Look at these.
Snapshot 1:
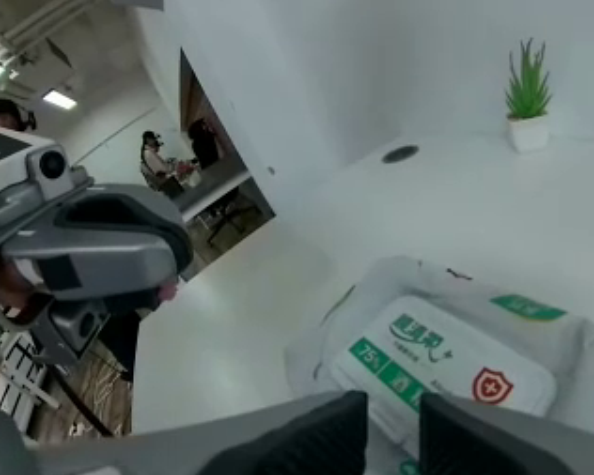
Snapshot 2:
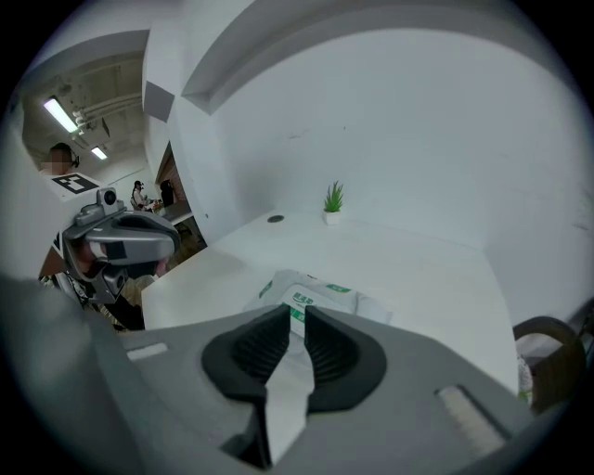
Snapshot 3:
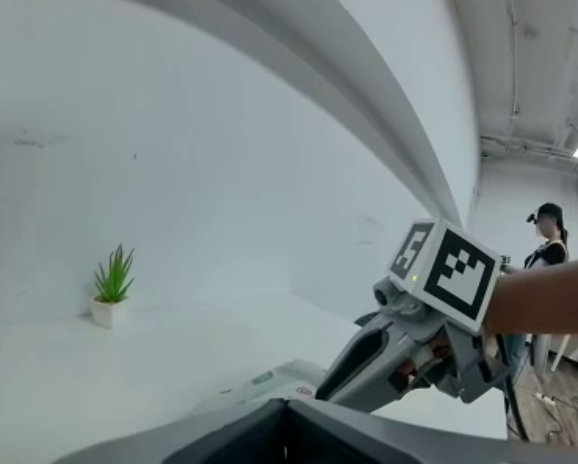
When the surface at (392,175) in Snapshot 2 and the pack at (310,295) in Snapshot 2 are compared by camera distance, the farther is the surface at (392,175) in Snapshot 2.
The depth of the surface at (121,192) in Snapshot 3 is 36.6 centimetres.
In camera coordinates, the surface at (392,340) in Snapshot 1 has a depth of 13.1 centimetres.
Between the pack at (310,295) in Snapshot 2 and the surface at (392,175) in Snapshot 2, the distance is 36.9 centimetres.
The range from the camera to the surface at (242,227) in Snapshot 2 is 52.6 centimetres.
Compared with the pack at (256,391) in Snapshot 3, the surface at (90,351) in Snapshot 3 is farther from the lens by 3.2 centimetres.
